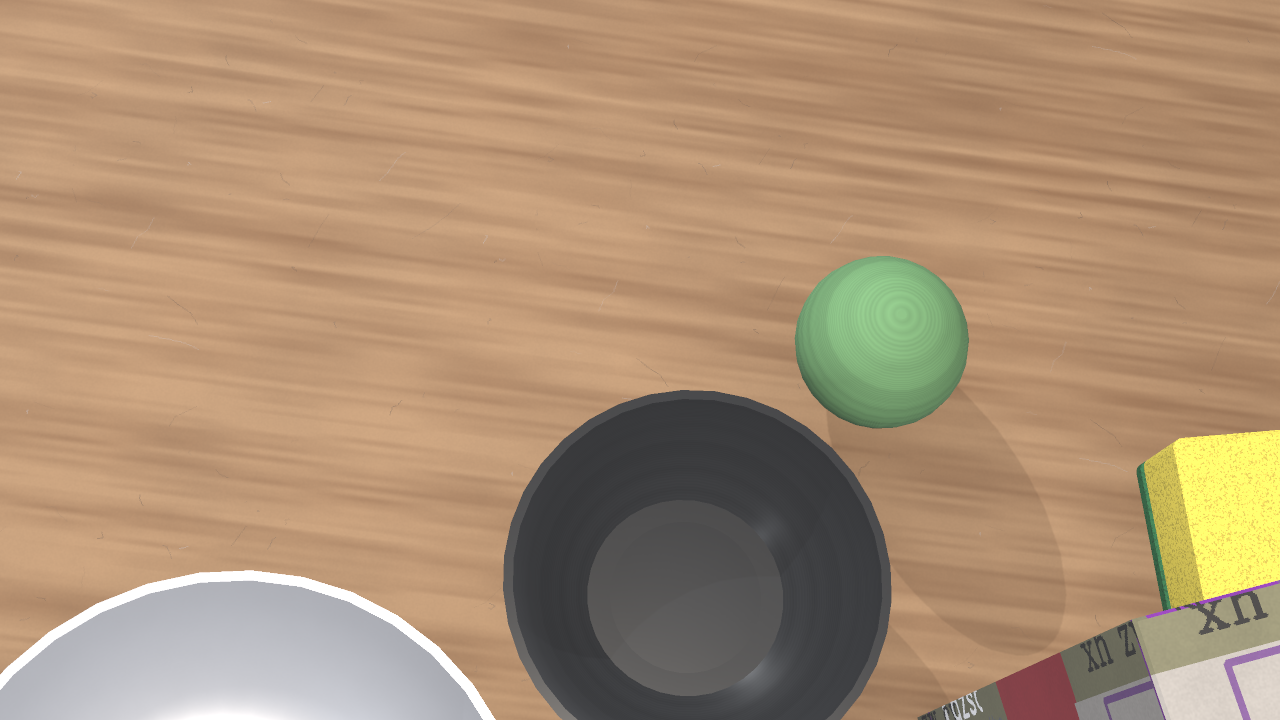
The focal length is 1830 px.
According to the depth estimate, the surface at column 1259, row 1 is 68.9cm from the camera.
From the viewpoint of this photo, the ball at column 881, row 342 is 57.3cm away.
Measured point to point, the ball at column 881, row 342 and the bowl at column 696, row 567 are 9.6cm apart.
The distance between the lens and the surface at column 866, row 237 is 64.3cm.
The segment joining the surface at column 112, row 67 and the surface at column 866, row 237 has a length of 26.9cm.
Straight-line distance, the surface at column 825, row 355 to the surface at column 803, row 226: 7.5cm.
